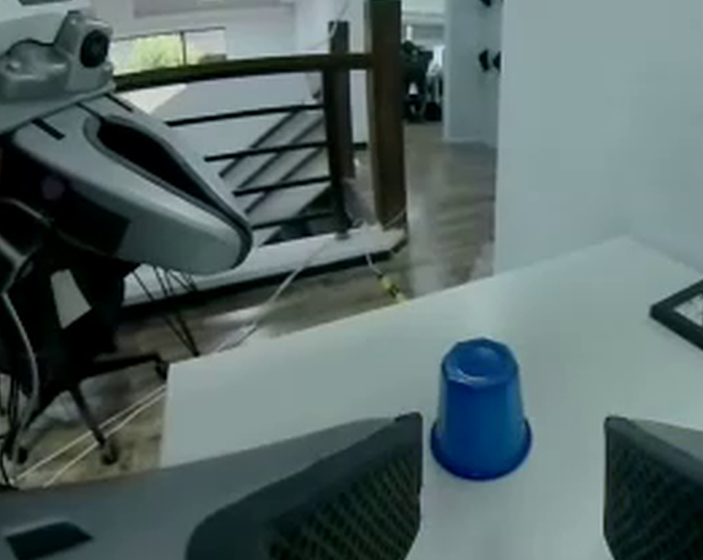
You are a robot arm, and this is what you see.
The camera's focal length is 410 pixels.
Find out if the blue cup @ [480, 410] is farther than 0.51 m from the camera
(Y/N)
N

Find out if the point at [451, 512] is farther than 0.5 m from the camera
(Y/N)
N

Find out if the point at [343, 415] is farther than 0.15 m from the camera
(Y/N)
Y

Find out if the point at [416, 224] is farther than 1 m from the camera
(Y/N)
Y

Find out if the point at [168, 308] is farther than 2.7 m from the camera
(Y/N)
N

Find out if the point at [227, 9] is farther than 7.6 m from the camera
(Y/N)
N

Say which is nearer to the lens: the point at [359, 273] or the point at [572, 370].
the point at [572, 370]

